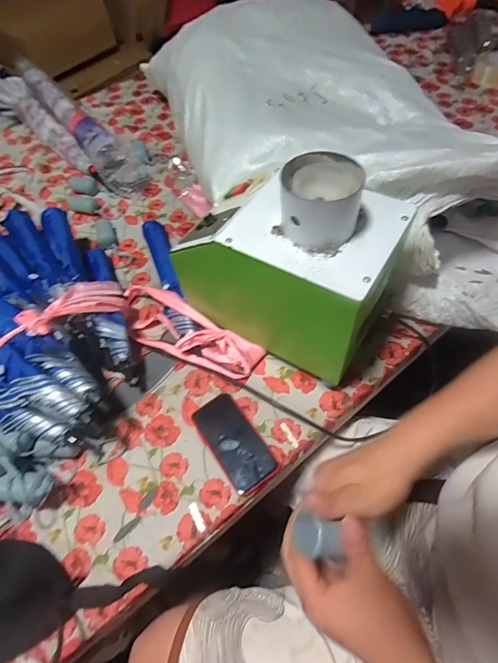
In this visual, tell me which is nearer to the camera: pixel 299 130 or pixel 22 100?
pixel 299 130

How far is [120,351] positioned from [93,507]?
22.1 cm

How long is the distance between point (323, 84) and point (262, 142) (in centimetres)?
25.8

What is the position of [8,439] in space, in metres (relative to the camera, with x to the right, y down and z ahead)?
(-0.329, 0.148, 0.501)

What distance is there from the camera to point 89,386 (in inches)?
19.17

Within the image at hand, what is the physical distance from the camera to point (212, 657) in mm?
417

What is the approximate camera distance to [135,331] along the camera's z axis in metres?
0.654

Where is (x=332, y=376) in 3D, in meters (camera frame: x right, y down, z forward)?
(0.127, 0.068, 0.548)

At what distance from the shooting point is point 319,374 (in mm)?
563

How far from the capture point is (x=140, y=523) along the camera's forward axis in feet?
1.615

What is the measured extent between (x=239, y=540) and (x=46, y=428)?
0.701 m

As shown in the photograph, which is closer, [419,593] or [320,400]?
[419,593]

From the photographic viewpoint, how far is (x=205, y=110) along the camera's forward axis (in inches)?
29.17

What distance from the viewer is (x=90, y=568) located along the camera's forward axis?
1.530 feet

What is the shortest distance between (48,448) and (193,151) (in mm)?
612

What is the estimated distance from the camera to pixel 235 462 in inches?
20.35

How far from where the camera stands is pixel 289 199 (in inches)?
15.10

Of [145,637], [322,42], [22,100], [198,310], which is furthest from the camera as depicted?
[22,100]

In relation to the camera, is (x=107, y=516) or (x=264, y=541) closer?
(x=107, y=516)

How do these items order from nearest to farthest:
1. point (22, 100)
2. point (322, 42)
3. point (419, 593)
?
point (419, 593) < point (322, 42) < point (22, 100)

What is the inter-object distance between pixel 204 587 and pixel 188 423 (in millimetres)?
614

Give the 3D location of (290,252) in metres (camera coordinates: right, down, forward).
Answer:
(0.048, -0.091, 0.418)

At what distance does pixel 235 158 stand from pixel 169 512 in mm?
624
